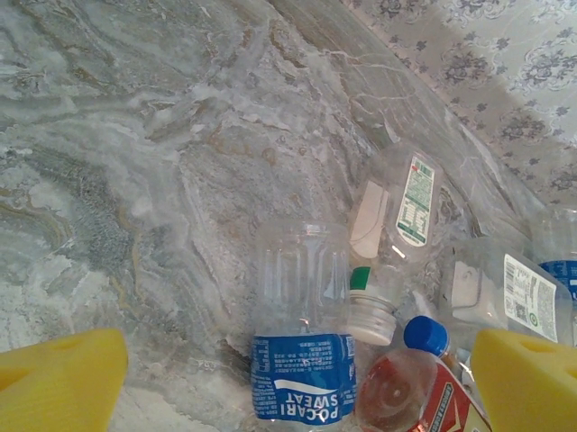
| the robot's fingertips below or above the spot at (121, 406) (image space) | above |
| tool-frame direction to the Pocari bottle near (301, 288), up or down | down |
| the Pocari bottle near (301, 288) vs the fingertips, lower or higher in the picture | higher |
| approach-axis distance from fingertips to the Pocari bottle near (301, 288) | 4.2 in |
